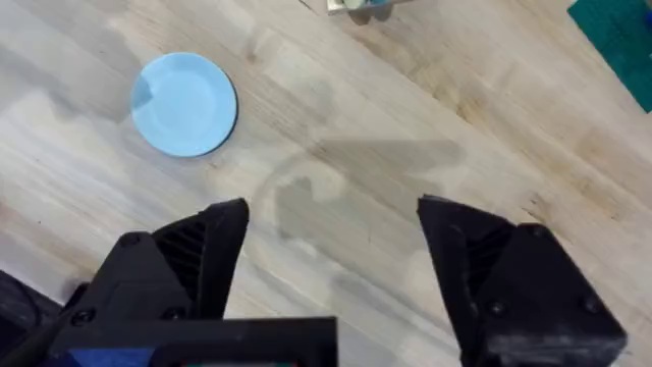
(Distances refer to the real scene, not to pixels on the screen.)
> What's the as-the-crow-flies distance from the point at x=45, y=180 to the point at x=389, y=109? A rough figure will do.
40cm
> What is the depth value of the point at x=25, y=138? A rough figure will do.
42cm
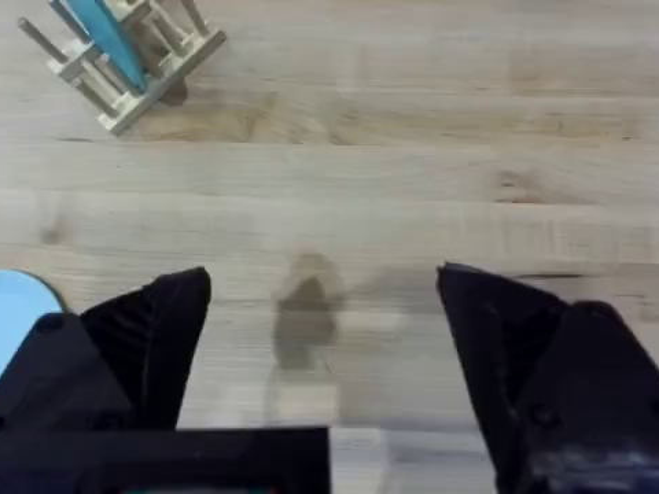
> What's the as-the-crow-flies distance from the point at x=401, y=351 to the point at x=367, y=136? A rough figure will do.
18cm
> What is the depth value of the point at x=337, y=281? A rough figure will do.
40cm
